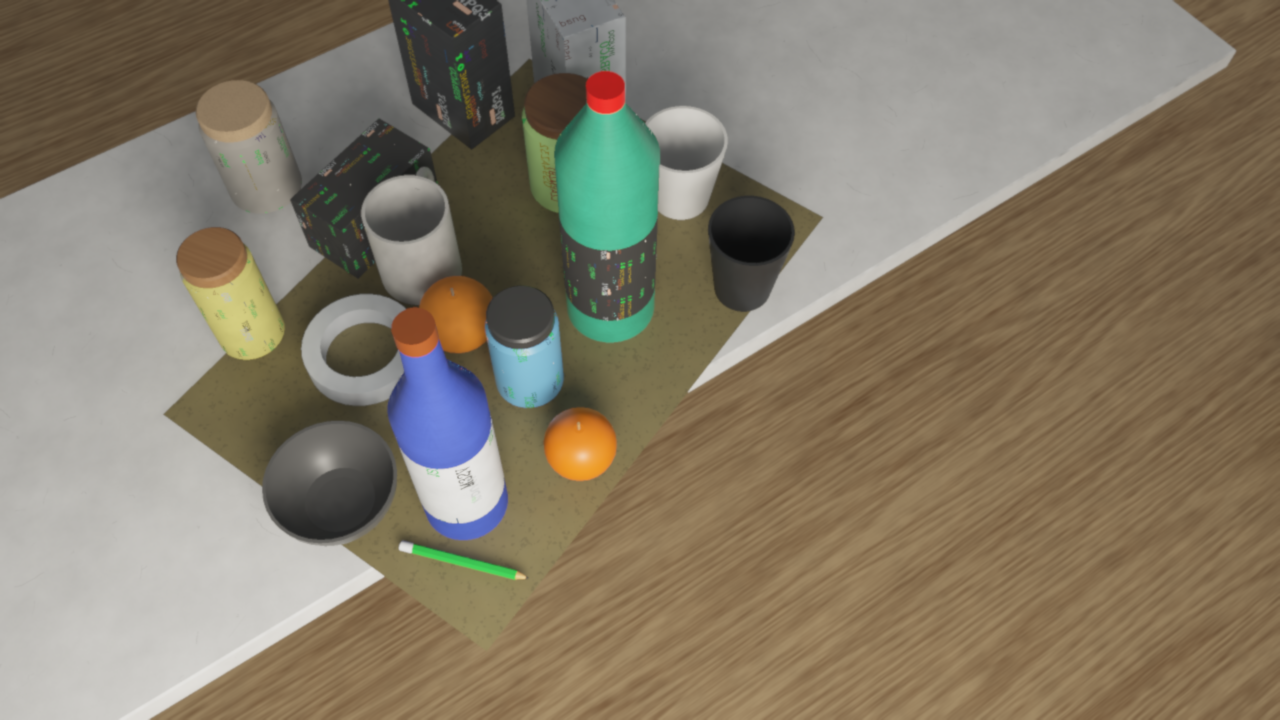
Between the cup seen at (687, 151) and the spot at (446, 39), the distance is 27.0 cm.
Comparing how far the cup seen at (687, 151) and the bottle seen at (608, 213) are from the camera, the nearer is the bottle.
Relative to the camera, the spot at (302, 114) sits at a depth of 128.0 cm.
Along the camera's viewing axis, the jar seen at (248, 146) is 111.8 cm out.
